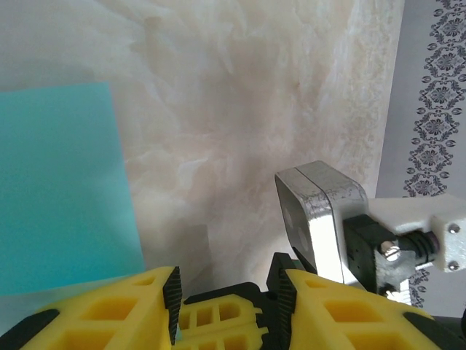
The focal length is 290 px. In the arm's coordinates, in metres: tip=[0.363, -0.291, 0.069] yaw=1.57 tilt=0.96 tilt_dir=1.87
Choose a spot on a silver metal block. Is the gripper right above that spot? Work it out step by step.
Silver metal block: pixel (312, 226)
Where the gripper would land: (132, 240)
Error right in the image ≈ 0.022 m
Error up in the image ≈ 0.016 m
Image right, in the arm's axes = (cos(yaw), sin(yaw)) = (cos(1.57), sin(1.57)) = (0.001, 1.000)
Image up, in the arm's axes = (-sin(yaw), cos(yaw)) = (-1.000, 0.001)
Move = error right * image right + error up * image up = 0.022 * (0.001, 1.000) + 0.016 * (-1.000, 0.001) = (-0.016, 0.022) m
Target = tip + move = (0.363, -0.291) + (-0.016, 0.022) = (0.347, -0.269) m
Length of the move = sqrt((-0.016)^2 + 0.022^2) = 0.027 m
Lined up (within 0.02 m)? 0.027 >= 0.02, so no
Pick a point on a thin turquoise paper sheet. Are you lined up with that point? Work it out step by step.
Thin turquoise paper sheet: pixel (58, 189)
Where the gripper would land: (132, 240)
Error right in the image ≈ -0.028 m
Error up in the image ≈ 0.028 m
Image right, in the arm's axes = (cos(yaw), sin(yaw)) = (cos(1.57), sin(1.57)) = (0.001, 1.000)
Image up, in the arm's axes = (-sin(yaw), cos(yaw)) = (-1.000, 0.001)
Move = error right * image right + error up * image up = -0.028 * (0.001, 1.000) + 0.028 * (-1.000, 0.001) = (-0.028, -0.028) m
Target = tip + move = (0.363, -0.291) + (-0.028, -0.028) = (0.335, -0.319) m
Length of the move = sqrt((-0.028)^2 + (-0.028)^2) = 0.040 m
Lined up (within 0.02 m)? 0.040 >= 0.02, so no
